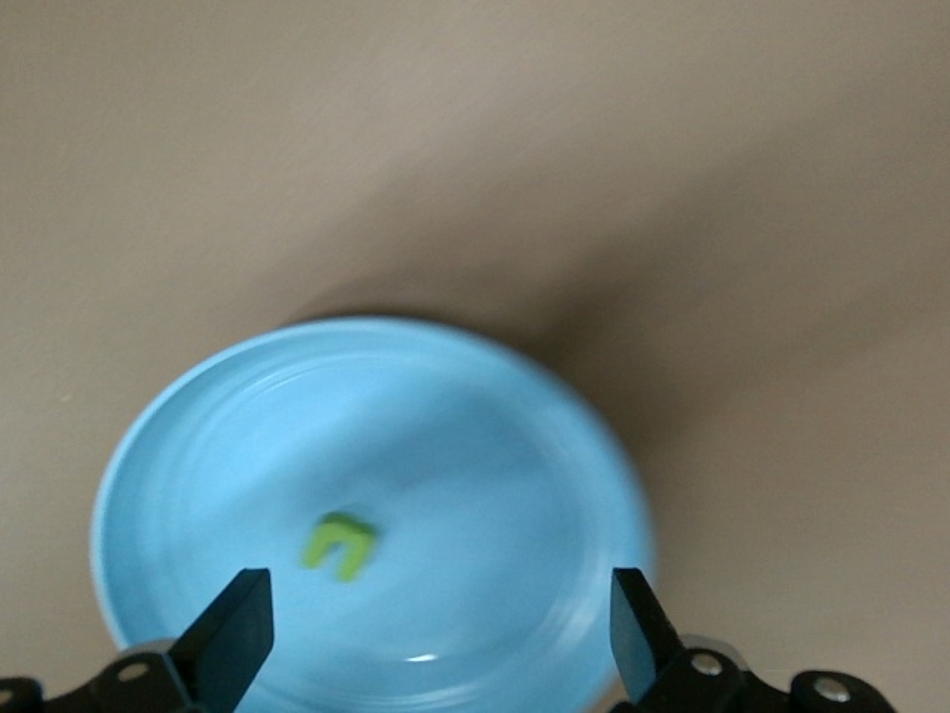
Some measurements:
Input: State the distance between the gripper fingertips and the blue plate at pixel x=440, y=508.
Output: 2.1 inches.
